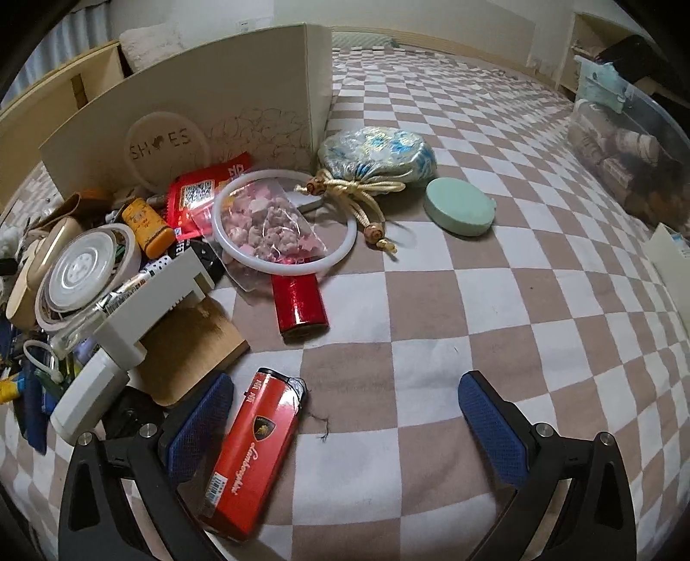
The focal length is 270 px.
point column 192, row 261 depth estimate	0.099 metres.
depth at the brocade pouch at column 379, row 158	0.156 metres.
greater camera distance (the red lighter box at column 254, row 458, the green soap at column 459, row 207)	The green soap.
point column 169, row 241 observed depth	0.131 metres.
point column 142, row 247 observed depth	0.123 metres.
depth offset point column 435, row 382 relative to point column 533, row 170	-0.115 metres.
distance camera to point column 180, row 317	0.113 metres.
